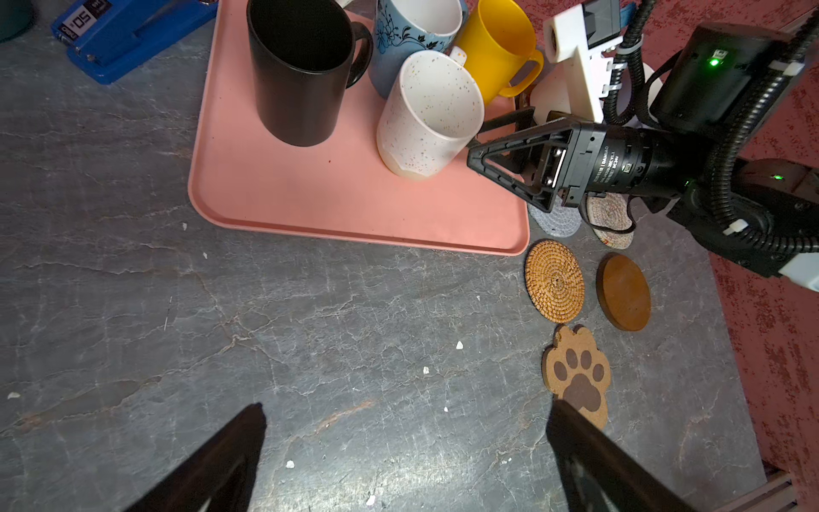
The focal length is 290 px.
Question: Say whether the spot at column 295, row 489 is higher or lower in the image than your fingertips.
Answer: Lower.

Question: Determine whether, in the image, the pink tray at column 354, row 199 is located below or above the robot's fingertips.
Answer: Above.

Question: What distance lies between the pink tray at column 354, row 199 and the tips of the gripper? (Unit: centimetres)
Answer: 25.1 cm.

